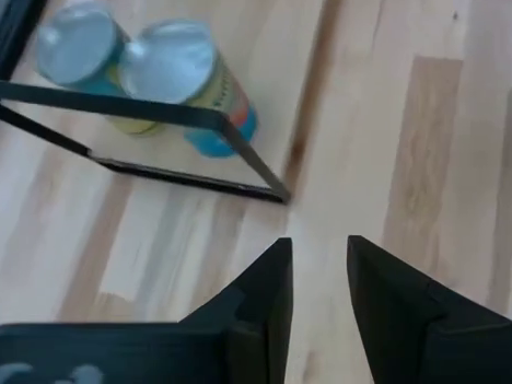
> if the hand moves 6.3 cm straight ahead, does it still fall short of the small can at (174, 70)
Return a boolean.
True
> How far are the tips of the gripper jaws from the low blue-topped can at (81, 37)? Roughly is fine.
26 cm.
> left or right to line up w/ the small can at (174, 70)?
Left.
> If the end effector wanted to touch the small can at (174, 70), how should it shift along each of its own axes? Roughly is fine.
Left by 8 cm, up by 5 cm and forward by 15 cm.
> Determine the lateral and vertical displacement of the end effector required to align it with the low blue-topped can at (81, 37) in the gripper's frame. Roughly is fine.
Left by 16 cm and up by 7 cm.
